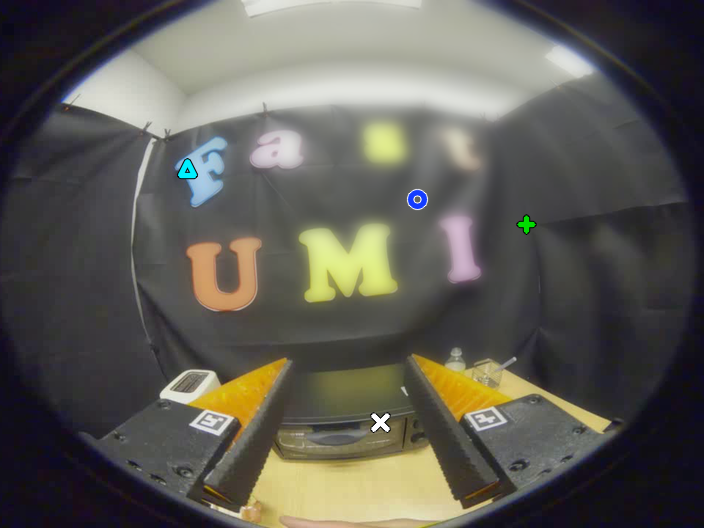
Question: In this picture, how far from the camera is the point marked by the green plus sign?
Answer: 93.9 centimetres

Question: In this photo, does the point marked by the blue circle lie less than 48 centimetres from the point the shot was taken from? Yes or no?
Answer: no

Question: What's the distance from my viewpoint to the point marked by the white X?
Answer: 31.9 centimetres

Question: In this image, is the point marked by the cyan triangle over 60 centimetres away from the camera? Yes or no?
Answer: yes

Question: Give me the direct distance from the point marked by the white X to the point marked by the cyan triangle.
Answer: 122.2 centimetres

